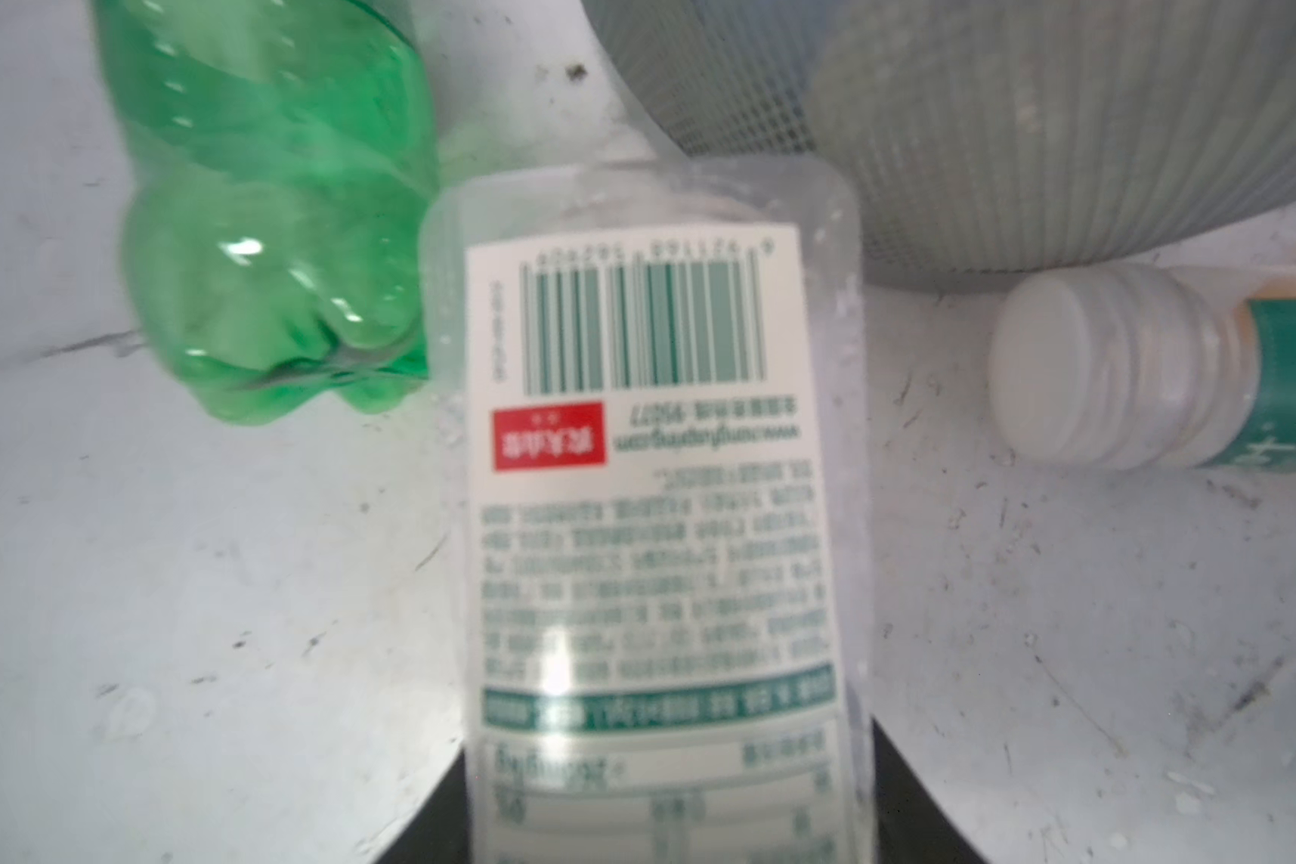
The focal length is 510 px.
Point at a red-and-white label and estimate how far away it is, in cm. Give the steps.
Position in the image: (542, 437)
Opposite edges: (492, 440), (604, 432)
Apparent size = √((604 − 492)² + (440 − 432)²) = 112 px
Physical size ≈ 1.2 cm
Distance from the camera = focal length × physical size / apparent size = 510 × 1.2 / 112 = 5.5 cm
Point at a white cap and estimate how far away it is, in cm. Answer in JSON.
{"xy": [1101, 358], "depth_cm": 9.6}
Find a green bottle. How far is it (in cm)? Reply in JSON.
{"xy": [260, 59], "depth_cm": 9.3}
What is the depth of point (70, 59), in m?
0.162
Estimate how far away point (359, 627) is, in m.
0.137
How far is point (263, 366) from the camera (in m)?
0.096
